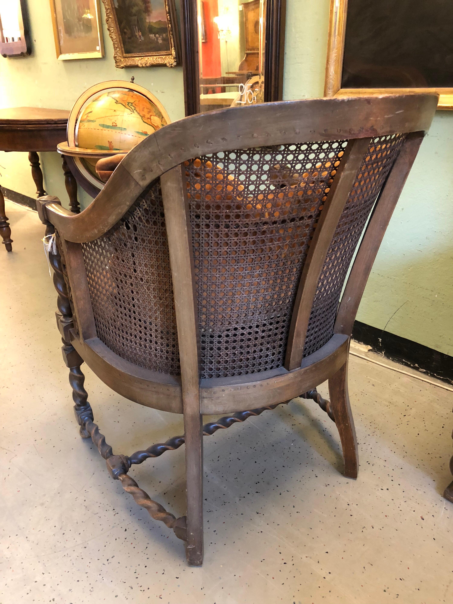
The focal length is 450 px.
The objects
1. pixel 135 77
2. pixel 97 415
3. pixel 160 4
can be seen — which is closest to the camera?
pixel 97 415

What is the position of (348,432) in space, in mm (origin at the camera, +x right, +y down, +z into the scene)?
(390, 417, 1423)

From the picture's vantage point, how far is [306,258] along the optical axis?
37.6 inches

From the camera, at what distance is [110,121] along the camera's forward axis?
79.0 inches

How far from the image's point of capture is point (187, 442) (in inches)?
41.7

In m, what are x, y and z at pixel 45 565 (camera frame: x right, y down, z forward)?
(-0.49, 0.71, 1.20)

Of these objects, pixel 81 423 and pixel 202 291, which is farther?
pixel 81 423

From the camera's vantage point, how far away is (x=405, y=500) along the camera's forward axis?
1398 mm

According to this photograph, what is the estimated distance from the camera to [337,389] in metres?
1.40

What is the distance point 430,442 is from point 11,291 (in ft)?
8.41

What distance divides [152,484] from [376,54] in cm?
178

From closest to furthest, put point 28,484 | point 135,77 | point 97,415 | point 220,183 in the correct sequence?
point 220,183 → point 28,484 → point 97,415 → point 135,77

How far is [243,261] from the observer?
92 centimetres

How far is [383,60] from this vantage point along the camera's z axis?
172 cm

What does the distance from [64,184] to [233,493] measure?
358cm

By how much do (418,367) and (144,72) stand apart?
8.11ft

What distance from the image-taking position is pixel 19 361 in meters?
2.16

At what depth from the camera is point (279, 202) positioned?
0.84 meters

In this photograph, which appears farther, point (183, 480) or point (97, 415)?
point (97, 415)

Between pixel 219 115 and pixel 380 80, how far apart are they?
1370 millimetres

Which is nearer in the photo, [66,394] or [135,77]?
[66,394]

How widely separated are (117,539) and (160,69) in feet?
8.65

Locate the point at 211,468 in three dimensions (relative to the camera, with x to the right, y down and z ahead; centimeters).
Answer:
(-5, 57, 153)
